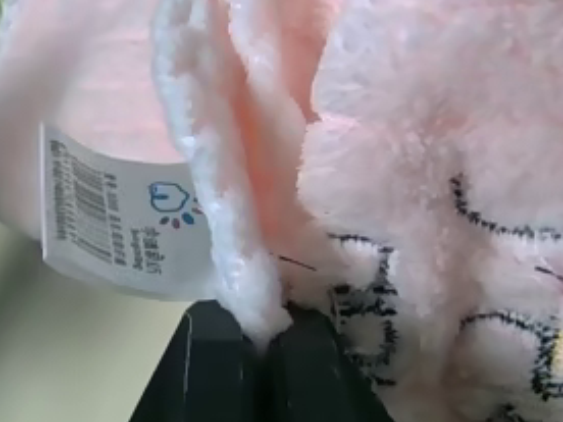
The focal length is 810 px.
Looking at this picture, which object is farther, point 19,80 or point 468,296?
point 19,80

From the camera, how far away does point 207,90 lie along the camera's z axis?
12.3 centimetres

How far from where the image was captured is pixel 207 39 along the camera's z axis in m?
0.125

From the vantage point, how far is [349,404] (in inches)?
3.72

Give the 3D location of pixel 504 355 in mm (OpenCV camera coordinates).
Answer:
(30, 20, 112)

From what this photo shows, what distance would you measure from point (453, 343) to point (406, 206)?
2.2 centimetres

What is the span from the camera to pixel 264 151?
123 millimetres

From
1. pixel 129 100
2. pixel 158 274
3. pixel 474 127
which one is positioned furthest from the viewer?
pixel 129 100

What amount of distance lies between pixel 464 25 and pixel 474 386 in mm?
49

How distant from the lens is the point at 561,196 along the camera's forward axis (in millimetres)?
108

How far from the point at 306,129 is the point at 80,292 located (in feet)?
0.533

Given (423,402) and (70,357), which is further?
(70,357)

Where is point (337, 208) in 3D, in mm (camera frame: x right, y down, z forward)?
(7, 0, 111)

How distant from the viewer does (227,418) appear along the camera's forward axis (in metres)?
0.090

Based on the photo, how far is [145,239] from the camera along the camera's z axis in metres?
0.146

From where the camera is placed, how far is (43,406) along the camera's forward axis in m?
0.256

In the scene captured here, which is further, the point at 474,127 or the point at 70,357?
the point at 70,357

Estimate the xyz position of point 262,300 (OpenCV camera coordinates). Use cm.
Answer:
(-0.3, 1.2, 11.0)

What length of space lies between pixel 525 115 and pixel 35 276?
0.223 metres

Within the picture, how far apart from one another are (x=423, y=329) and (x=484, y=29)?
0.040 meters

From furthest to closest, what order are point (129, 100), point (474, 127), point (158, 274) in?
point (129, 100) → point (158, 274) → point (474, 127)

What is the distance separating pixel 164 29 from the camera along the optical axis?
0.128 metres

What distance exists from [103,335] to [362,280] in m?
0.141
